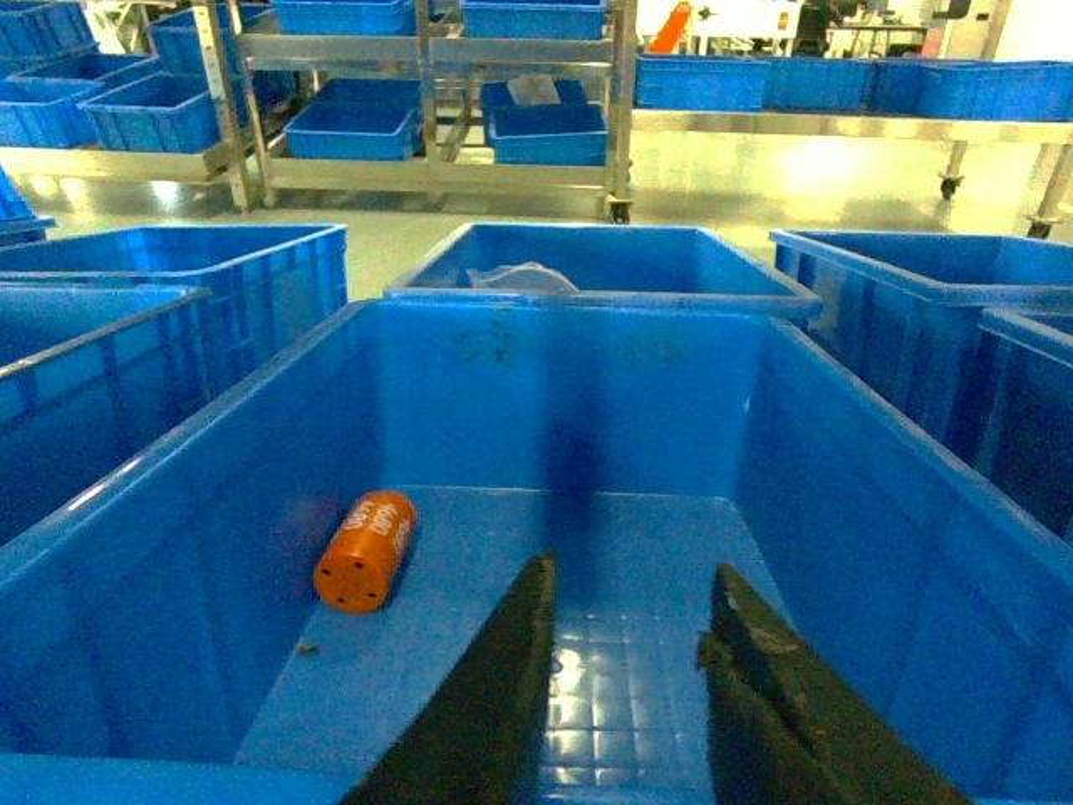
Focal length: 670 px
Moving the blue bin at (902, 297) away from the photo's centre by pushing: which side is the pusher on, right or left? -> Left.
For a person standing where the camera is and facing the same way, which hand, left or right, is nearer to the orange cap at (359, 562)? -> Left.
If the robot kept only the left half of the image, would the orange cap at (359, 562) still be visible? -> Yes.
